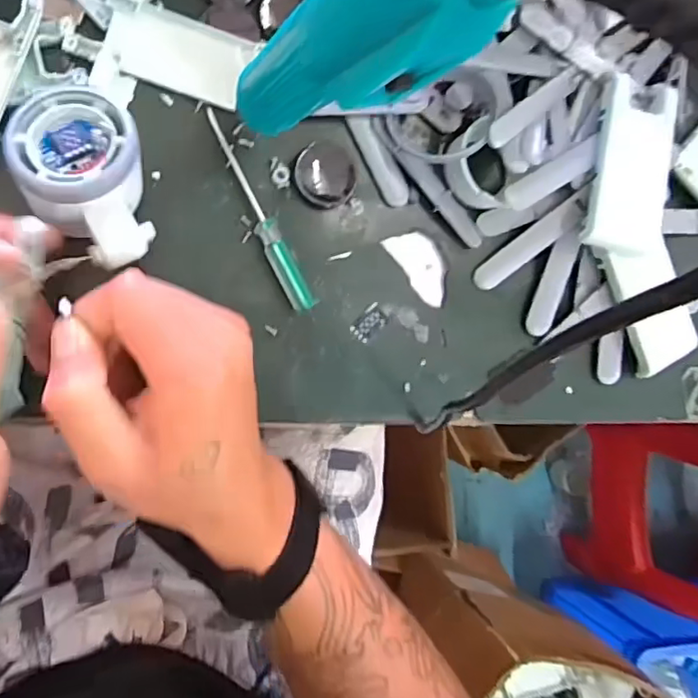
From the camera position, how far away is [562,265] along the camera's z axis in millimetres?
361

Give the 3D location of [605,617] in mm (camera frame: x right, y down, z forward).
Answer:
(405, 423, 1199)

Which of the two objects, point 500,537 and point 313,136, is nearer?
point 313,136

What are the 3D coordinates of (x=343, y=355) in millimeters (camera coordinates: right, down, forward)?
(-7, -1, 327)

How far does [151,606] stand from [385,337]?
0.961 feet

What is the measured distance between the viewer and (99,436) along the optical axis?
0.700 ft

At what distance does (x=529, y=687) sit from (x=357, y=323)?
73.2 cm

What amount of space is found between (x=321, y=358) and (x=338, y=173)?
0.104 meters

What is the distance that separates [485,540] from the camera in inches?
49.42

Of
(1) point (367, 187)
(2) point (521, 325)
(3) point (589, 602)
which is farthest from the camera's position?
(3) point (589, 602)

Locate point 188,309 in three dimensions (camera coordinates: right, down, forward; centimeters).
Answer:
(-6.6, -1.7, 22.3)

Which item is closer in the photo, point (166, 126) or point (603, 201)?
point (166, 126)

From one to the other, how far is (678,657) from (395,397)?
1.279 meters

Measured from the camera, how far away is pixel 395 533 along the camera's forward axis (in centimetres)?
89.7

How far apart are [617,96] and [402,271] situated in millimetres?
156

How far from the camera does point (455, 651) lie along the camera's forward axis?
0.960 m

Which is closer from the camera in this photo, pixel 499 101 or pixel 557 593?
pixel 499 101

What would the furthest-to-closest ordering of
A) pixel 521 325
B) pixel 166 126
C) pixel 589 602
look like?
pixel 589 602
pixel 521 325
pixel 166 126

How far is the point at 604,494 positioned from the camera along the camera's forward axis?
3.908ft

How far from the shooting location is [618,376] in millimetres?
385

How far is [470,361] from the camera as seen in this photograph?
35.8 centimetres

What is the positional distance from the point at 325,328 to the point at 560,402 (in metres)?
0.149

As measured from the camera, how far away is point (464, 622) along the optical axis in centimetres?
95.7
